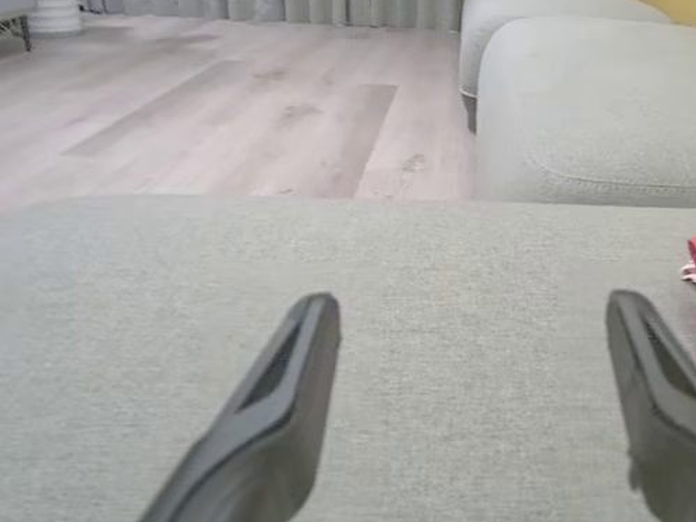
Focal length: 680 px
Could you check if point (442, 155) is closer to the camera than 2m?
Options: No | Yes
Yes
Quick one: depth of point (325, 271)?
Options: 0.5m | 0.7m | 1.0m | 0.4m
0.4m
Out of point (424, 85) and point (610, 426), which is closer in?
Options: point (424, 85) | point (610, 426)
point (610, 426)
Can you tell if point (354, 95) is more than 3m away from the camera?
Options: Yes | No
No
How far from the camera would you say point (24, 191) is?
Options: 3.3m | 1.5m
1.5m
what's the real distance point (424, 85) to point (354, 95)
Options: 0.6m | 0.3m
0.3m
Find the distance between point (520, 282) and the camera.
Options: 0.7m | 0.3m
0.3m
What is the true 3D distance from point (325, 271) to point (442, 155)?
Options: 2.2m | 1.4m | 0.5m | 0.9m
1.4m
